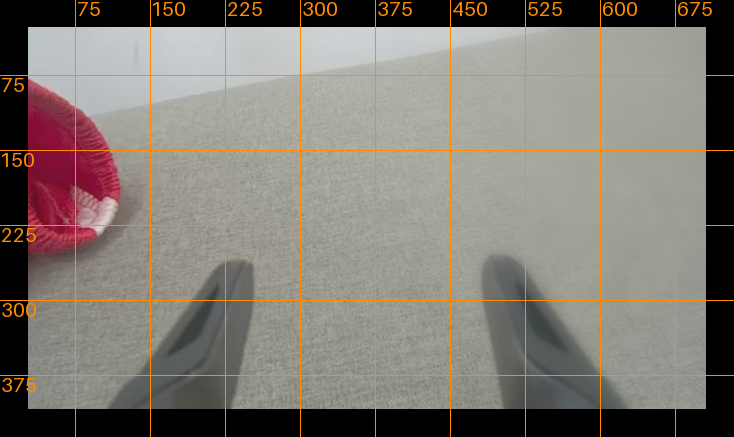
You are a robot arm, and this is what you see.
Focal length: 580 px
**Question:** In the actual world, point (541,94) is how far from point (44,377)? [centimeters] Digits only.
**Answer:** 28.4

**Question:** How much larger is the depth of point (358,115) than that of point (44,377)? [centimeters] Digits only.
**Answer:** 14.1

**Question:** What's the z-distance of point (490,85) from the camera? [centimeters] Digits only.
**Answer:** 35.4

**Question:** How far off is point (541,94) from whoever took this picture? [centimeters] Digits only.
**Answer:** 33.4

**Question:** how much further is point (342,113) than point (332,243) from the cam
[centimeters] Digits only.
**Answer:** 11.0

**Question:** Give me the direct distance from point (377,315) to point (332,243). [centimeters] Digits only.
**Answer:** 4.7

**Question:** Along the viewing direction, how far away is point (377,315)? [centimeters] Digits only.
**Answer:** 20.0

